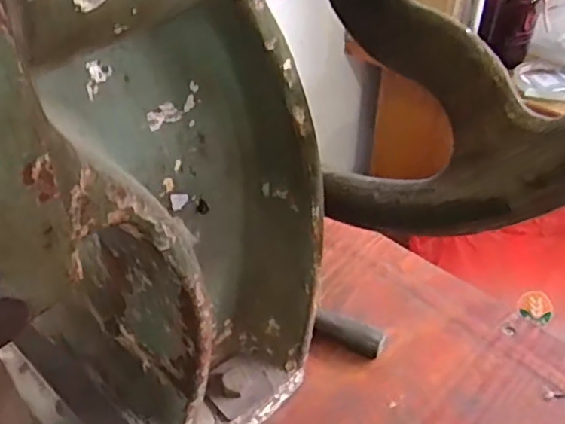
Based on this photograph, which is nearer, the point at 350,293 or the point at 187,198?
the point at 187,198

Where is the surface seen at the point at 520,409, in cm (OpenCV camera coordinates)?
(17.0, 14.1, 43.0)

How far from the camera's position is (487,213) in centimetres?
31.9

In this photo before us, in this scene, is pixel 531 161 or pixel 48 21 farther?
pixel 531 161

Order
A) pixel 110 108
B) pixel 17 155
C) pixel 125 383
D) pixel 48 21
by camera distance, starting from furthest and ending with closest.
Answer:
pixel 125 383 → pixel 110 108 → pixel 48 21 → pixel 17 155

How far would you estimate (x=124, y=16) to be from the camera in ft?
0.72

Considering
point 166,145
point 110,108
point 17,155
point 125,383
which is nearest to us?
point 17,155

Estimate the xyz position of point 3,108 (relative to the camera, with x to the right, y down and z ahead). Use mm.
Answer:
(-70, -26, 145)

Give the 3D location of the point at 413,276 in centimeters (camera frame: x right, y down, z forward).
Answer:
(11.4, 5.6, 52.2)

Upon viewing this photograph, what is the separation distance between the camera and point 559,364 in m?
0.46

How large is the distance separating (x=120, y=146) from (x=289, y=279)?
16.4 centimetres

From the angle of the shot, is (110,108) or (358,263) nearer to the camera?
(110,108)

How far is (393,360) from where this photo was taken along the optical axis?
0.46 meters

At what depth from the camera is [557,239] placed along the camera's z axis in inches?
28.49

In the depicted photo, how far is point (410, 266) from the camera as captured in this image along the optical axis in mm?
531

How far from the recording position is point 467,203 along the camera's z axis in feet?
1.07

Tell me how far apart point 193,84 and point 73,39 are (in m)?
0.09

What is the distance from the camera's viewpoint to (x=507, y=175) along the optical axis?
300 mm

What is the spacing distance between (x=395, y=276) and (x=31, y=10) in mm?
400

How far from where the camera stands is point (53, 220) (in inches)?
6.80

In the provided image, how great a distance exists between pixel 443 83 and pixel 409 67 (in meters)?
0.02

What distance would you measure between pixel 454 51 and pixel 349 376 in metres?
0.26
